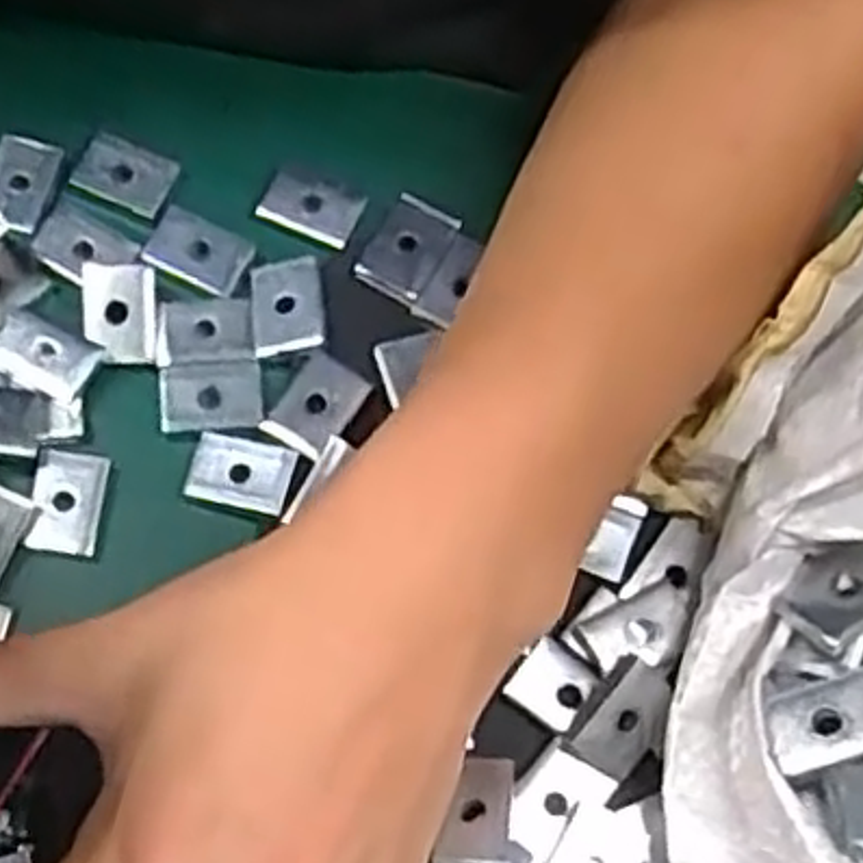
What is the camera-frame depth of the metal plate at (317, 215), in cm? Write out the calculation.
Edges: (267, 187), (356, 228)
Actual size across the view ≈ 2.8 cm
Size in pixels = √((356 − 267)² + (228 − 187)²) = 98 px
Focal length ≈ 1260 px
Depth = focal length × actual size / size in pixels = 1260 × 2.8 / 98 = 36.0 cm
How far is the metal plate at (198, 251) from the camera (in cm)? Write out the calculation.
Edges: (153, 229), (244, 275)
Actual size across the view ≈ 2.9 cm
Size in pixels = √((244 − 153)² + (275 − 229)²) = 102 px
Depth = focal length × actual size / size in pixels = 1260 × 2.9 / 102 = 35.8 cm
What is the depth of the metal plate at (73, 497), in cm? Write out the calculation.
Edges: (78, 451), (59, 555)
Actual size across the view ≈ 2.9 cm
Size in pixels = √((78 − 59)² + (555 − 451)²) = 106 px
Depth = focal length × actual size / size in pixels = 1260 × 2.9 / 106 = 34.5 cm
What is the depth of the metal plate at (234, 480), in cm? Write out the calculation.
Edges: (190, 460), (290, 486)
Actual size across the view ≈ 2.8 cm
Size in pixels = √((290 − 190)² + (486 − 460)²) = 103 px
Depth = focal length × actual size / size in pixels = 1260 × 2.8 / 103 = 34.3 cm
